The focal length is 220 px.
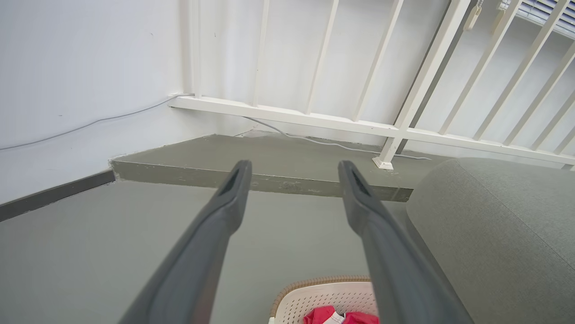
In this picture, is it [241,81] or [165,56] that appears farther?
[241,81]

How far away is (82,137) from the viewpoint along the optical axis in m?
0.57

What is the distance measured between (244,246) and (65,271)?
401mm

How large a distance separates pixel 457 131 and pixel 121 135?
134.7cm

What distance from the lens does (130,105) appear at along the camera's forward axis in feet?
2.05

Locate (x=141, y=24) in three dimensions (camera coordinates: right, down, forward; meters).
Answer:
(-0.374, -0.335, 0.547)

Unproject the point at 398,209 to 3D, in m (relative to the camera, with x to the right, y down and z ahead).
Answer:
(0.421, 0.204, 0.821)

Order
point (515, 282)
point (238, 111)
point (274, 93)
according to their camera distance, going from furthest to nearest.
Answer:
point (274, 93) → point (238, 111) → point (515, 282)

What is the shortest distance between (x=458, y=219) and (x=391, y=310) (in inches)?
23.25

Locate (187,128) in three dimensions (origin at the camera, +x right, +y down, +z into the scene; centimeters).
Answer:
(-36.9, -9.8, 81.8)

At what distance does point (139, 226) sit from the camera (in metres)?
0.58

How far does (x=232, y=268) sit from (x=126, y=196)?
1.324 feet

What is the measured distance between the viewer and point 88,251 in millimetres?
500

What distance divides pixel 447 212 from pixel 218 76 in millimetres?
825

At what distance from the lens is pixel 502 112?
92.4cm

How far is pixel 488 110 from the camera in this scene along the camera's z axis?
0.96 m

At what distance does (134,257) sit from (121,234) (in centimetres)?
8.5

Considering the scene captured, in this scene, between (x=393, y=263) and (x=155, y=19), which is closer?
(x=393, y=263)

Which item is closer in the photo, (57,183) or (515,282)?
(515,282)

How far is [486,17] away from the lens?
2.579ft

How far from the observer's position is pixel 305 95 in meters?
1.00

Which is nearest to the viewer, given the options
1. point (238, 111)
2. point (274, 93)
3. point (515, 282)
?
point (515, 282)

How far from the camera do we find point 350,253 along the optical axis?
2.096ft
